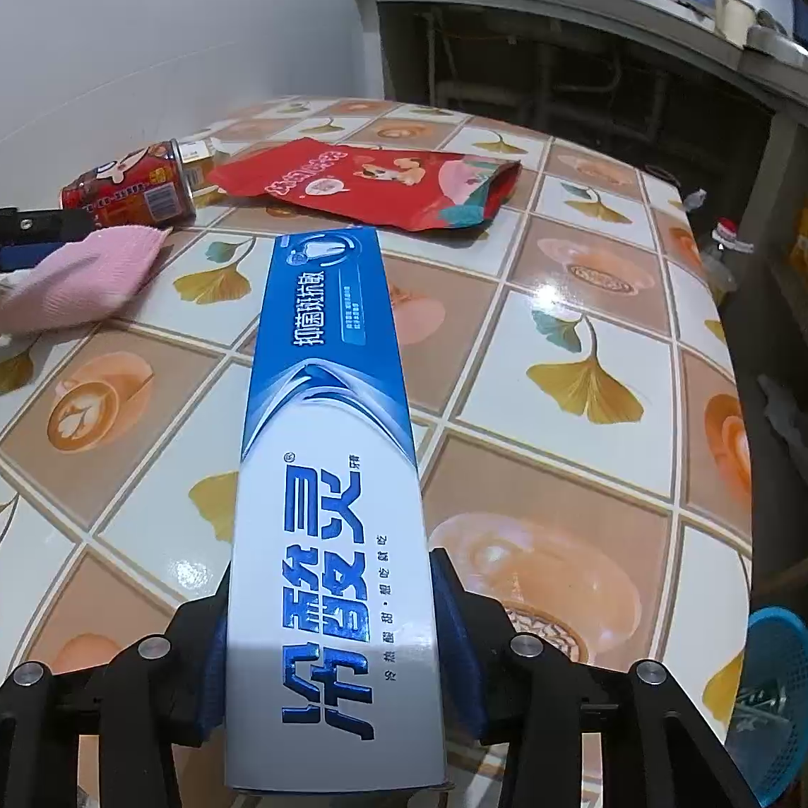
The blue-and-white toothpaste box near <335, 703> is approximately 4.6 cm in width.
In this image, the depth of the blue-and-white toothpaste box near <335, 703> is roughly 8.1 cm.
